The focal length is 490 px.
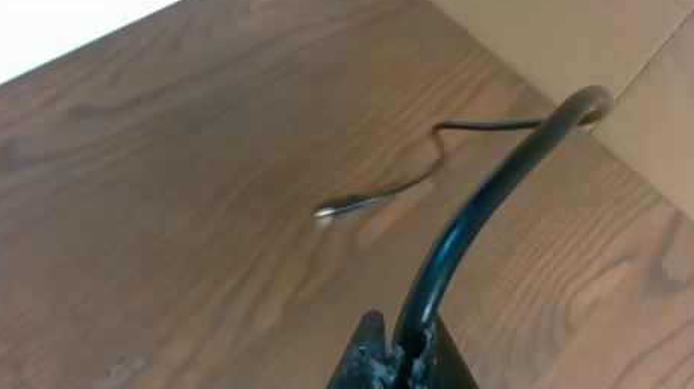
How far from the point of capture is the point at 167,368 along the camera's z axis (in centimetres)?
39.4

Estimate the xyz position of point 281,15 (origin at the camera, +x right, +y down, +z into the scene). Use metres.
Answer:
(-0.074, -0.205, 0.567)

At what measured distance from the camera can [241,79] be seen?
52.3cm

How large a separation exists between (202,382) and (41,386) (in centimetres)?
11.4

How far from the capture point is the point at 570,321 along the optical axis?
1.381 feet

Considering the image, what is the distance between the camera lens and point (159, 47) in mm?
534

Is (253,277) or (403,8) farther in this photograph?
(403,8)

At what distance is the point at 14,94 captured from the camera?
19.52 inches

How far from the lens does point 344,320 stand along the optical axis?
16.35 inches

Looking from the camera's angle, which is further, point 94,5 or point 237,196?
point 94,5

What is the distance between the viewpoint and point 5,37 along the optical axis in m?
0.458

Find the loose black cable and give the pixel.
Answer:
(472, 221)

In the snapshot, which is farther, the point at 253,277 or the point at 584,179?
the point at 584,179

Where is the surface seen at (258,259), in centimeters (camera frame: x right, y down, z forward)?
(-7.6, 5.6, 43.6)

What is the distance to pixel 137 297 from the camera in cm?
41.6

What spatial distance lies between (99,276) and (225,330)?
115 mm

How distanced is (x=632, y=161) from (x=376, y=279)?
0.303 meters

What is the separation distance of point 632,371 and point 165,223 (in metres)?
0.426
